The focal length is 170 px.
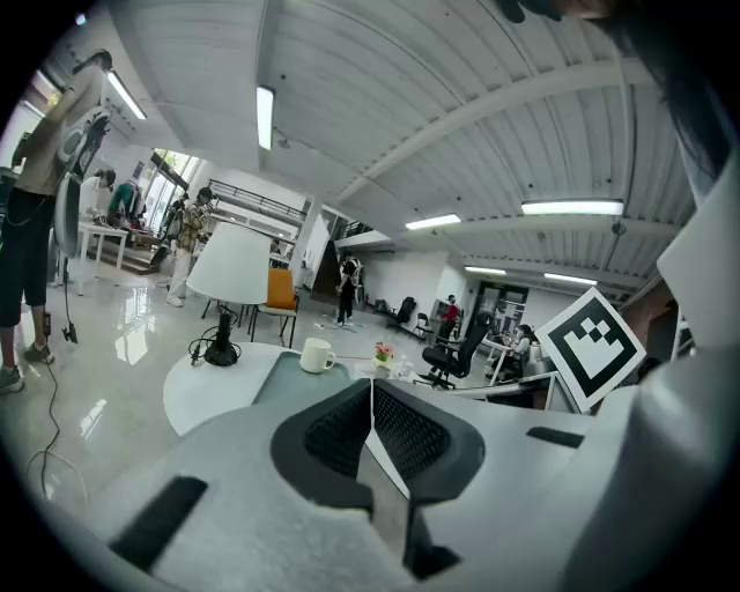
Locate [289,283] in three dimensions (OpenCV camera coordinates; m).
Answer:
(-0.988, -0.142, 2.002)

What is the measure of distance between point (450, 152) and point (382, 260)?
4.155 m

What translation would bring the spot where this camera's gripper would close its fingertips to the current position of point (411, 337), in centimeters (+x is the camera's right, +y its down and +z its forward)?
(110.5, 111.4, 465.5)

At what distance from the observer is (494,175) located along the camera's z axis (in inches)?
68.54

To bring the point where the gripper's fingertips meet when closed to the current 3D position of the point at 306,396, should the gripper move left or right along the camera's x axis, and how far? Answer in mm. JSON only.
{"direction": "left", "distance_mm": 41}

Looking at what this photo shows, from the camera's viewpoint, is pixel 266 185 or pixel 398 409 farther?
pixel 266 185

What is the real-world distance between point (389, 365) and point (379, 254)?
5.048 m

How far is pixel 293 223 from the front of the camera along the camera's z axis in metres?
3.390

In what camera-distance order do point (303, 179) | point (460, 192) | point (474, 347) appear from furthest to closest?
point (303, 179)
point (460, 192)
point (474, 347)

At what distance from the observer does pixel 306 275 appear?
5.904m

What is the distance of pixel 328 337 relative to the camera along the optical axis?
280.3cm

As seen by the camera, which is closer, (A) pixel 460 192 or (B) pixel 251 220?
(A) pixel 460 192

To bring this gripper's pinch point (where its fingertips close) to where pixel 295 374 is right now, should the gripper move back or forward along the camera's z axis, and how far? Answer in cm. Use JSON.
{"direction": "forward", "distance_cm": 36.6}

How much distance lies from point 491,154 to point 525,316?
5191mm

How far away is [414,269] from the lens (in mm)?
5185

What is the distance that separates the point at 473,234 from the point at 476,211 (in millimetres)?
906

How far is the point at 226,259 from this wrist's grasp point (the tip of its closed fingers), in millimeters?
399

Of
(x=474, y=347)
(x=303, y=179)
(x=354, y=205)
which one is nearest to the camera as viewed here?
(x=474, y=347)

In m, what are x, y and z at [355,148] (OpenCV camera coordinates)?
(-0.233, -2.172, 2.129)

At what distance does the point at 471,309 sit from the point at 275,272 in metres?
5.734

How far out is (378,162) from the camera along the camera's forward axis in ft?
7.470

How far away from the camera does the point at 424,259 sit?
5.062 meters

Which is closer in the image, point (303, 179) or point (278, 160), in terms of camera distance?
point (278, 160)

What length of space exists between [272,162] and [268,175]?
1.146 ft

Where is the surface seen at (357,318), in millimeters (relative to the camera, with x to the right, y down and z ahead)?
(-359, 615, 4614)

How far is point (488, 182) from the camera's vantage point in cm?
191.1

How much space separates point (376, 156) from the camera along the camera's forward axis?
221.6cm
